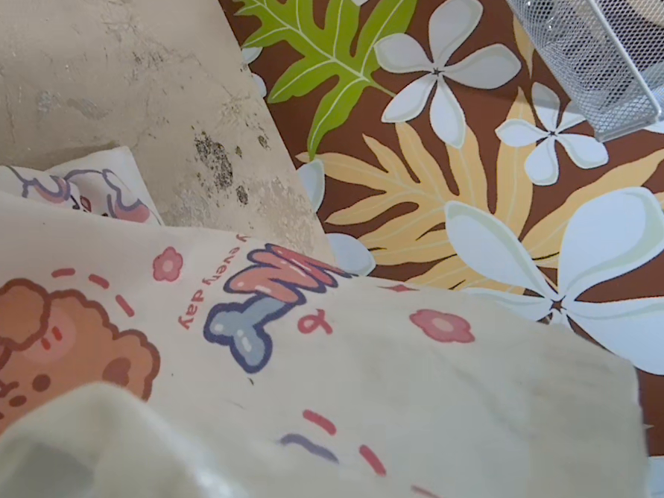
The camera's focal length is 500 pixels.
[request] Compared with the spot at pixel <596, 255>, is the spot at pixel <1, 310> farther from the camera? Reply YES or NO.
[reply] NO
[request] What depth would a depth sensor at the camera report for the spot at pixel <27, 323>? [mm] No need to be exact. Leave out the unit.
[reply] 207
[request] Camera-wise, the spot at pixel <107, 320> or the spot at pixel <526, 90>, which is closer?
[reply] spot at pixel <107, 320>
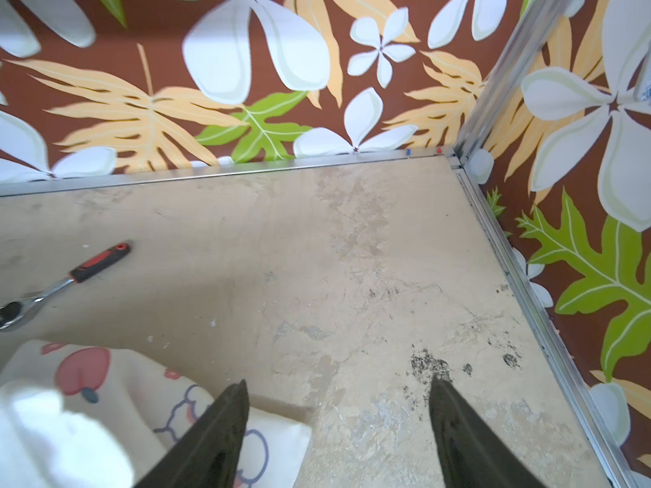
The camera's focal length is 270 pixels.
[request] Compared with the spot at pixel <222, 249>, is the spot at pixel <156, 349> farther from the camera? Reply YES or NO.
[reply] NO
[request] What depth would a depth sensor at the camera report for the spot at pixel <536, 215>? [mm] No need to be exact. Leave out the unit.
[reply] 420
[request] Camera-wise, the spot at pixel <169, 297> or the spot at pixel <267, 133>, which is closer?
[reply] spot at pixel <169, 297>
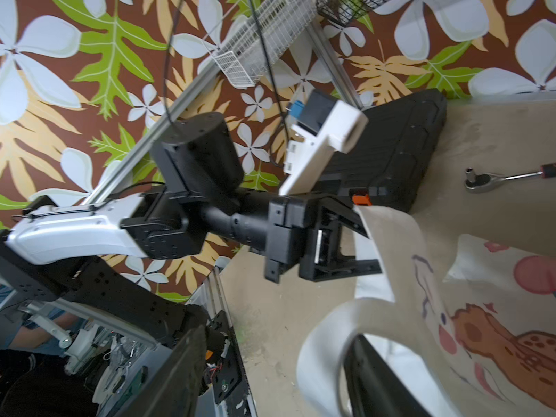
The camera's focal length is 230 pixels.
[request] Compared with the spot at pixel <219, 132>, is the spot at pixel <49, 349> farther from the camera? Reply YES or NO.
[reply] YES
[request] What depth would a depth sensor at the camera report for the spot at pixel <525, 187>? [mm] No need to be exact. Leave out the unit.
[reply] 348
[request] Camera-wise, the spot at pixel <109, 178> or the spot at pixel <364, 176>, which is closer?
[reply] spot at pixel <364, 176>
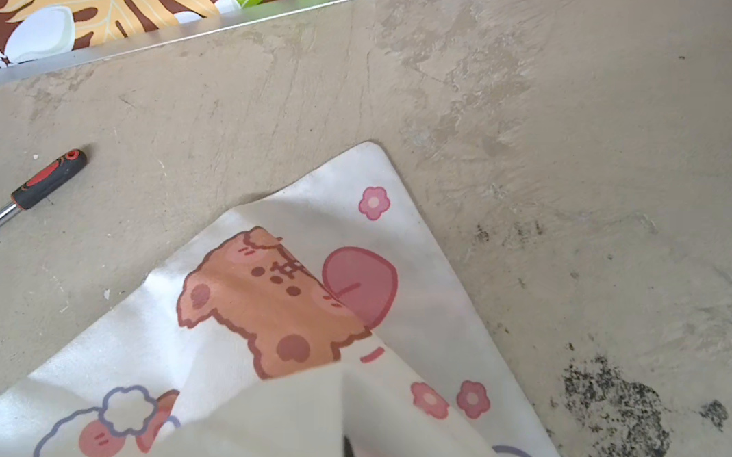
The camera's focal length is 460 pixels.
[request] Compared with the spot at pixel <707, 21>, is the spot at pixel <16, 94> farther from the camera? Reply YES or NO.
[reply] YES
[request] What depth would a depth sensor at the camera report for the spot at pixel <257, 46>? [mm] No need to be exact. Leave out the unit.
[reply] 403
[request] Camera-wise, the spot at pixel <622, 416> or the spot at pixel <557, 99>, which is closer?
[reply] spot at pixel <622, 416>
